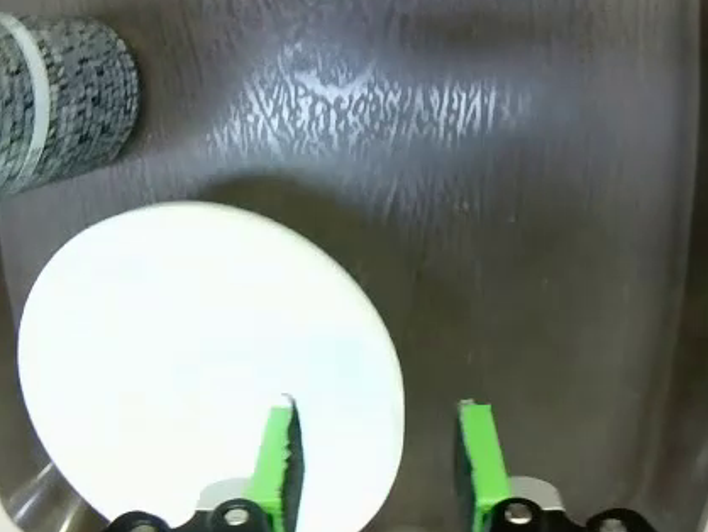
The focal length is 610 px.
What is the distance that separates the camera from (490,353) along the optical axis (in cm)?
20.0

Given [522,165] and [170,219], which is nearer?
[170,219]

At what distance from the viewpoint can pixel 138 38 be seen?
7.13 inches

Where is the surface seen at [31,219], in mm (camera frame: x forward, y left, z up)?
(206, 119, 17)

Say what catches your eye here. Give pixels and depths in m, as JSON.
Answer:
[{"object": "bowl", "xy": [202, 360], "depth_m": 0.151}]

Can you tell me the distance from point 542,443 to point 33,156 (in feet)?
0.613

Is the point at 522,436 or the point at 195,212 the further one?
the point at 522,436

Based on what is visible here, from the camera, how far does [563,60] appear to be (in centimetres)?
16.8

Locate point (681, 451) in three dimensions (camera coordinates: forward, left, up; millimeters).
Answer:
(195, -119, -68)

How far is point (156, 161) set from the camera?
193 mm

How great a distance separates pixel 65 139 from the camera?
0.144m

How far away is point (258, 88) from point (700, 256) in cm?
15.0

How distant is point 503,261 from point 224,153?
95 mm

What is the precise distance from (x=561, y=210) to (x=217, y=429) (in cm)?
12.0

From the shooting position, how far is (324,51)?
176 mm

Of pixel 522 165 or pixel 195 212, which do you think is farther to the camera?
pixel 522 165

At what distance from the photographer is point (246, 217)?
141 millimetres

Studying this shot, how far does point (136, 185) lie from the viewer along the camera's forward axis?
197 mm
